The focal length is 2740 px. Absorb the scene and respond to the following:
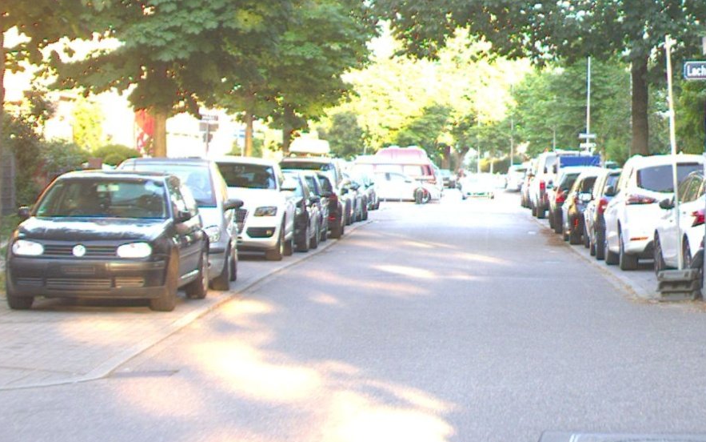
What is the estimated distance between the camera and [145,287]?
28026 millimetres

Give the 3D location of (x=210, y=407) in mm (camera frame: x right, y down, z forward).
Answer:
(-838, 1091, 16264)

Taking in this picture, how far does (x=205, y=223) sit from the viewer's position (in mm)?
29304

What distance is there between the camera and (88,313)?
89.7ft

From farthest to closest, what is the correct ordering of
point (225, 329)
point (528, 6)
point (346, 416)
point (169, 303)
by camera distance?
point (528, 6) → point (169, 303) → point (225, 329) → point (346, 416)

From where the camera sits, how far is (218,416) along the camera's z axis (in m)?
15.6

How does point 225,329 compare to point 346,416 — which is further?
point 225,329

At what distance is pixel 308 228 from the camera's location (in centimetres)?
4453

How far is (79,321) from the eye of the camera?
2579cm

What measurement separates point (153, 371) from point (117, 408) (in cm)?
378

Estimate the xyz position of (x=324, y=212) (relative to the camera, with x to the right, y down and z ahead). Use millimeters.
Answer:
(-497, -142, 47882)

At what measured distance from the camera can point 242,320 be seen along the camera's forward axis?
26.2 metres

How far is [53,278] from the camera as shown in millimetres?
28259

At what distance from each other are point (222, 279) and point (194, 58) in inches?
698

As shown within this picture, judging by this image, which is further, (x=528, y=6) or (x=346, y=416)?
(x=528, y=6)

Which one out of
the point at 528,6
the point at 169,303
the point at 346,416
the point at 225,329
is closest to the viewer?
the point at 346,416

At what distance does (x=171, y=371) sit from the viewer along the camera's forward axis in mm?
20120

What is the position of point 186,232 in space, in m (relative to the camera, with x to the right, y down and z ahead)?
(-1.69, 0.12, 28.09)

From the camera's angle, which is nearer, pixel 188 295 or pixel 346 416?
pixel 346 416

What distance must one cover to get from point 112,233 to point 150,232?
0.40 meters

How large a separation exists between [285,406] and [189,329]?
8.78 m

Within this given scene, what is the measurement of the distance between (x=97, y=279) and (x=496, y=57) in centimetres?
2848

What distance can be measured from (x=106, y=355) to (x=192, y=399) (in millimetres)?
4898
